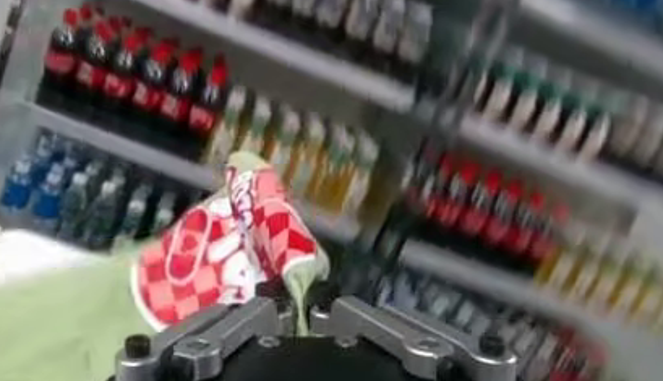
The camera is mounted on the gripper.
The z-distance from the camera to the spot at [498, 265] is 154 cm.
The range from the camera to the spot at [477, 242] is 152 cm.
Looking through the camera, the spot at [594, 367] is about 166 cm away.
In camera coordinates, the spot at [493, 153] has a depth of 175 cm.
In this image, the depth of the spot at [654, 276] is roughly 162 cm.
The spot at [89, 107] has a depth from the camera of 123 cm.
